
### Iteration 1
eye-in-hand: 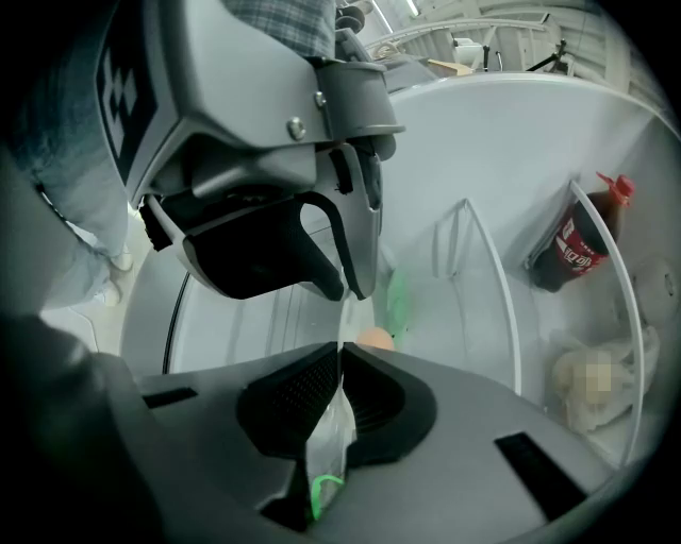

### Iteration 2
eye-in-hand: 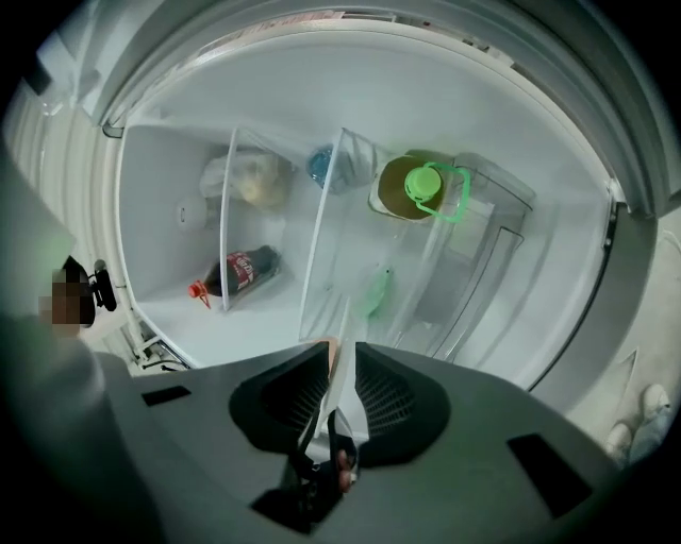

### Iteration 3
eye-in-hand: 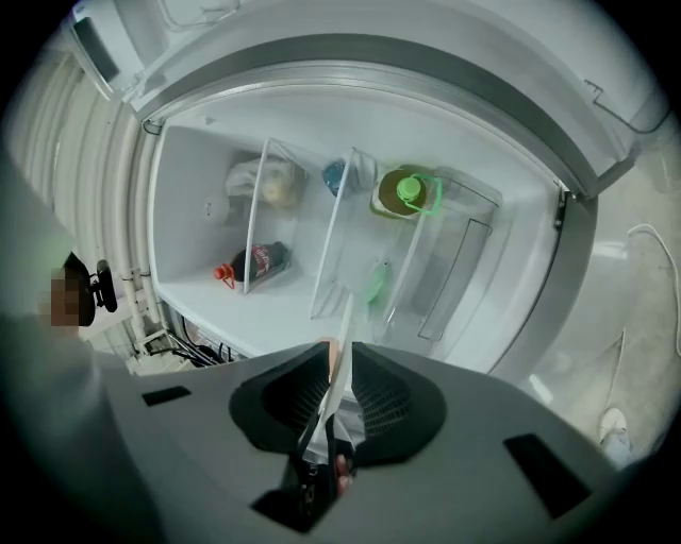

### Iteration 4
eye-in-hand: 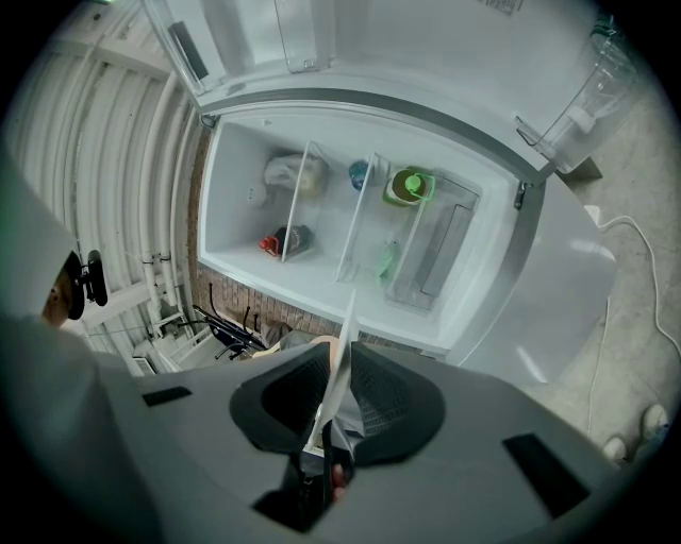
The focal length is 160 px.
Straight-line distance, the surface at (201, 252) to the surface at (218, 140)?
34.3 cm
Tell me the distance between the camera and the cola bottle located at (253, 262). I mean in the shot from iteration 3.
42.5 cm
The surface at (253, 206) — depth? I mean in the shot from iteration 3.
33.7 cm
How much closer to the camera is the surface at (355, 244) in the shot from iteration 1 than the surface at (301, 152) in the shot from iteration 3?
24.8 cm
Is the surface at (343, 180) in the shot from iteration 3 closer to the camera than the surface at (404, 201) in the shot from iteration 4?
Yes
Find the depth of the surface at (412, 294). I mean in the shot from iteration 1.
41.9 cm
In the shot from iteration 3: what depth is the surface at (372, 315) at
48.3 cm
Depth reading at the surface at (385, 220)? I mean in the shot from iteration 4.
68.2 cm
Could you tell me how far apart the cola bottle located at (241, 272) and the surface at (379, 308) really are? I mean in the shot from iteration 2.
38.0 cm
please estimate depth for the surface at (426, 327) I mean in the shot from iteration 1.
37.0 cm
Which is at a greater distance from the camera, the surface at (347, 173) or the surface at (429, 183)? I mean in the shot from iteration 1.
The surface at (429, 183)
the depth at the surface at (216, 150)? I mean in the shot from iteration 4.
31.9 cm
